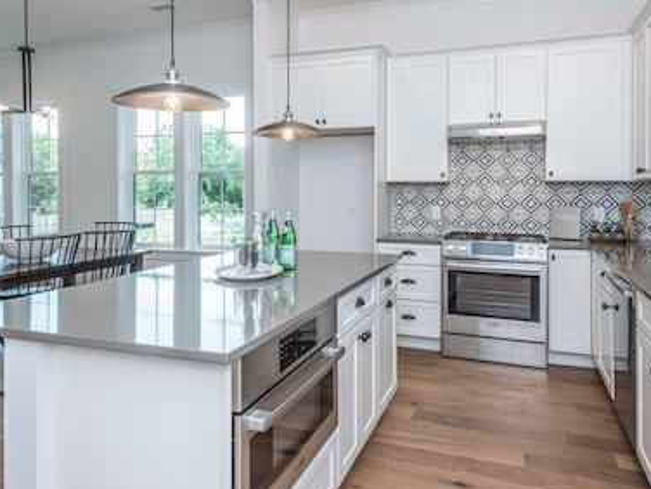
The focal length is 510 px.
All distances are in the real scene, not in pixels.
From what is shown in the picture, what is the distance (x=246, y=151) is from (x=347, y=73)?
1404 mm

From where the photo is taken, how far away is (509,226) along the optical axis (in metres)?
4.26

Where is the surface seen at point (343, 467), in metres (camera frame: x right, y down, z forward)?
(0.08, 0.92, 2.21)

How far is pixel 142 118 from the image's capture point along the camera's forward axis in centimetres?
551

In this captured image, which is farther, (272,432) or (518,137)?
(518,137)

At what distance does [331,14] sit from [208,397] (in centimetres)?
409

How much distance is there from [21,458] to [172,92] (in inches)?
54.0

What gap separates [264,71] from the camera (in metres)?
4.15

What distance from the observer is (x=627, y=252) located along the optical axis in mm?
3353

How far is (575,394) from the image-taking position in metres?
3.31

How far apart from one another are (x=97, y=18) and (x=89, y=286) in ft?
12.7

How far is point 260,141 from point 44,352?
10.0 feet

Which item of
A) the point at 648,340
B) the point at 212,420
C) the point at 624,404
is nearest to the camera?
the point at 212,420

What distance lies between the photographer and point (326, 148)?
15.3 ft

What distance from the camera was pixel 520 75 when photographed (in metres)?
3.84

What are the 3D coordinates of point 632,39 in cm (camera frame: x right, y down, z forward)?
(219, -147, 351)

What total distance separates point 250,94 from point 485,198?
2.44 m

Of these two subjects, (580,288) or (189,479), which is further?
(580,288)

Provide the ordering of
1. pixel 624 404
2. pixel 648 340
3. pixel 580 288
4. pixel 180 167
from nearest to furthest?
pixel 648 340, pixel 624 404, pixel 580 288, pixel 180 167

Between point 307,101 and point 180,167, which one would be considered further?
point 180,167

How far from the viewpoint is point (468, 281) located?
3854mm

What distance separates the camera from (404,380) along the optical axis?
354 centimetres

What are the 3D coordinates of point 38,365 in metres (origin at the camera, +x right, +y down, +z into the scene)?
(-0.80, 0.33, 1.46)
